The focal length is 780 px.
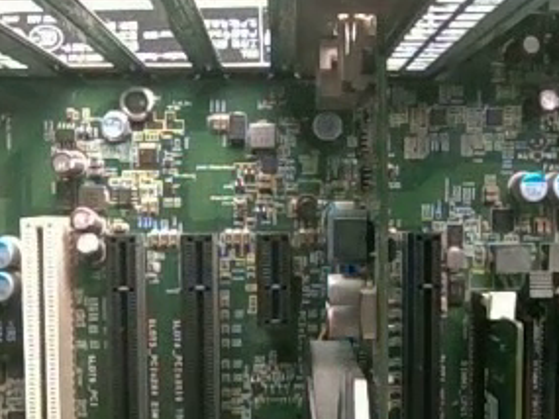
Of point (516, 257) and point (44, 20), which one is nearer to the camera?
point (44, 20)

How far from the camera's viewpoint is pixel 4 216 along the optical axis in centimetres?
21.6

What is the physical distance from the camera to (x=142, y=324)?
0.214 metres

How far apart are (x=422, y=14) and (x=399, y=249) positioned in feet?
0.287

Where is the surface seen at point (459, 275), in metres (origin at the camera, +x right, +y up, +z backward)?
(0.051, -0.019, -0.216)

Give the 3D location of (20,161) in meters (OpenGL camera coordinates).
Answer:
(-0.071, 0.013, -0.216)

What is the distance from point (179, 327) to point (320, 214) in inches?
1.99

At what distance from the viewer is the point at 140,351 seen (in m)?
0.214

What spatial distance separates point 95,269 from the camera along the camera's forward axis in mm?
215

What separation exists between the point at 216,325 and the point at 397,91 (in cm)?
8.3

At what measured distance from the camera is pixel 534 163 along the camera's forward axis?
0.216 m

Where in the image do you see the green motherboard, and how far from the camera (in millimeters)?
[271, 331], 216 millimeters

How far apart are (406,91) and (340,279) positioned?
0.079 metres

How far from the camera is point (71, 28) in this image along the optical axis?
0.162 meters

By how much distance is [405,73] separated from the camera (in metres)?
0.208

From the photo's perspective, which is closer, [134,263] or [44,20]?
[44,20]

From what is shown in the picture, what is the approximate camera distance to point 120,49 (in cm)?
19.3
